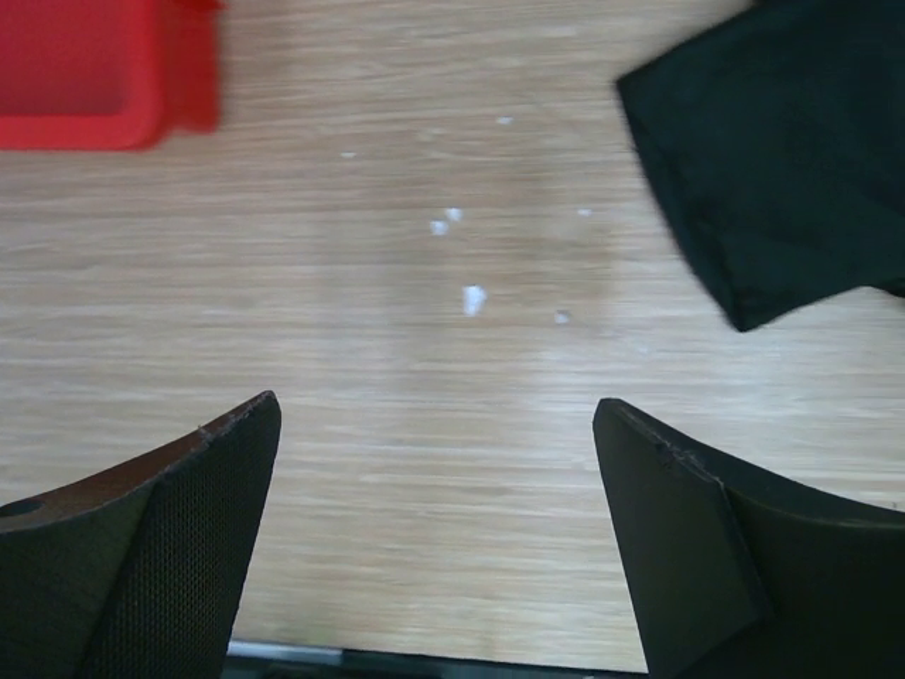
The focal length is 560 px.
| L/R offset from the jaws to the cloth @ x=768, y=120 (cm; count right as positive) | +15 |
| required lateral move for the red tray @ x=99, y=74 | left |
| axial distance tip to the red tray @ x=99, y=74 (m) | 0.22 |
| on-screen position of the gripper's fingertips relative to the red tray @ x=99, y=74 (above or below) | below |
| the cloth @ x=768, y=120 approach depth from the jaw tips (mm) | 156 |
